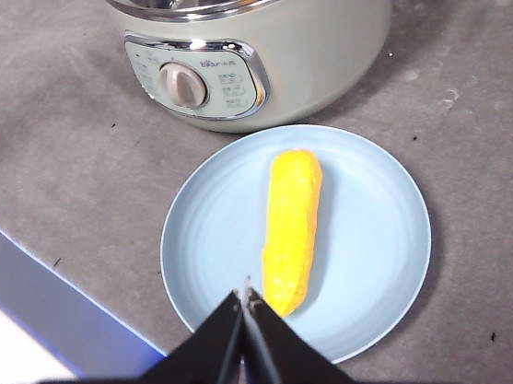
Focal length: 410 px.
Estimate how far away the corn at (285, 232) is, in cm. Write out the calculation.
Physical size ≈ 3.5 cm
Opposite edges: (266, 230), (314, 235)
Apparent size = √((314 − 266)² + (235 − 230)²) = 48 px
Depth = focal length × physical size ÷ apparent size = 410 × 3.5 ÷ 48 = 29.9 cm
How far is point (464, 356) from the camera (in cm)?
26.5
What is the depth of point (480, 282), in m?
0.284
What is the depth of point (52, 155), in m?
0.444
